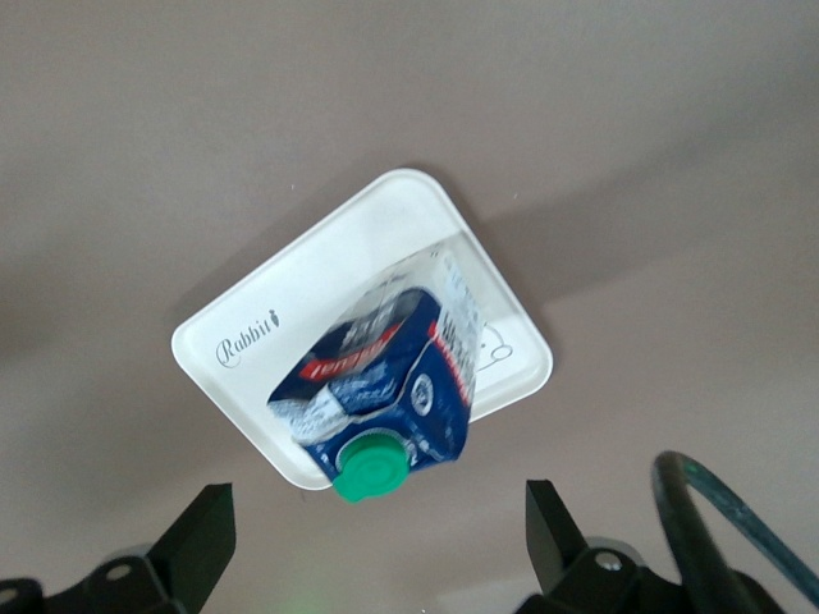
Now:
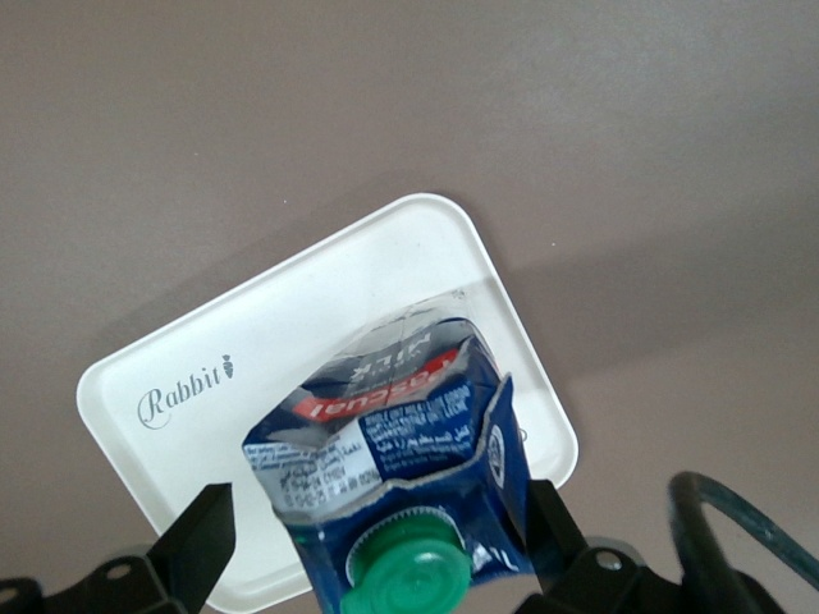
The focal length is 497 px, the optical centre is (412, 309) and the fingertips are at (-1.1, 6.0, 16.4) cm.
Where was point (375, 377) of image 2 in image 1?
[356, 341]
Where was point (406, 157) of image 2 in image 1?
[383, 139]
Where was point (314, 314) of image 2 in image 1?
[331, 273]
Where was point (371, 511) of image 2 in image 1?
[342, 435]
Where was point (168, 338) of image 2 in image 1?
[227, 302]
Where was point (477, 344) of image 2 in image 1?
[416, 317]
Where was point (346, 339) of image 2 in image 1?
[356, 292]
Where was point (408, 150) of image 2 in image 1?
[384, 132]
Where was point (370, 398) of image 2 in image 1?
[348, 361]
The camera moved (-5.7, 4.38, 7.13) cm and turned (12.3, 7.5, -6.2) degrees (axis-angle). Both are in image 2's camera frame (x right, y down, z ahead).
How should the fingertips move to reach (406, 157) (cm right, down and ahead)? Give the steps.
Same point in image 1: (383, 139)
Lens distortion: small
With the camera's turn undone = (383, 139) rotated by (-12.3, -7.5, 6.2) degrees = (332, 245)
Shift in y = 245 - 157 = 88 px
Pixels from centre = 245 - 309 = -64 px
Depth = (focal length * move down - pixels from centre * move ahead) / shift = (497 * 4.38 - (-64) * 7.13) / 88 = (2176.86 - (-456.32)) / 88 = 2633.18 / 88 = 29.9 cm
Right of the camera = (x - centre x) * depth / focal length = (406 - 412) * 29.9 / 497 = -0.4 cm
Down from the camera = (y - centre y) * depth / focal length = (157 - 309) * 29.9 / 497 = -9.1 cm
Offset = (right, down, depth) - fingertips = (-0.4, -9.1, 29.9) - (-1.1, 6.0, 16.4) = (0.7, -15.1, 13.5) cm
Would the fingertips close on that exact spot? no
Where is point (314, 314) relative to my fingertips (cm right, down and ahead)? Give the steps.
Same point in image 1: (331, 273)
Lens distortion: small
With the camera's turn undone = (331, 273) rotated by (-12.3, -7.5, 6.2) degrees = (260, 368)
Shift in x = 260 - 314 = -54 px
Pixels from centre = 260 - 412 = -152 px
Depth = (focal length * move right - pixels from centre * move ahead) / shift = (497 * (-5.7) - (-152) * 7.13) / (-54) = (-2832.9 - (-1083.76)) / (-54) = -1749.14 / (-54) = 32.4 cm
Right of the camera = (x - centre x) * depth / focal length = (314 - 412) * 32.4 / 497 = -6.4 cm
Down from the camera = (y - centre y) * depth / focal length = (314 - 309) * 32.4 / 497 = 0.3 cm
Offset = (right, down, depth) - fingertips = (-6.4, 0.3, 32.4) - (-1.1, 6.0, 16.4) = (-5.3, -5.7, 16.0) cm
Would the fingertips close on that exact spot? no
